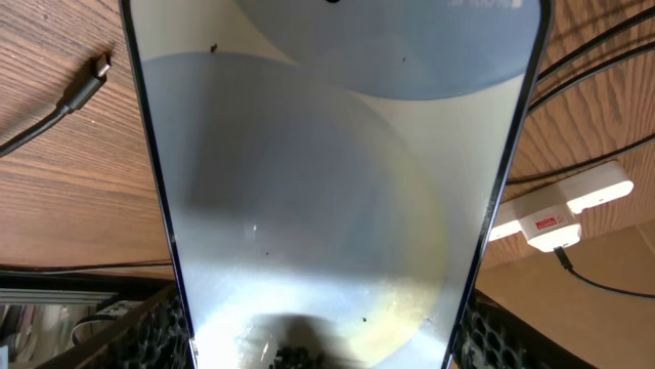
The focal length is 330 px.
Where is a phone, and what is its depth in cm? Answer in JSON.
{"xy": [333, 108], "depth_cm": 6.3}
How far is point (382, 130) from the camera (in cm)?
6.4
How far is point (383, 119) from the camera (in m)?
0.063
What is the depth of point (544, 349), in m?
0.061
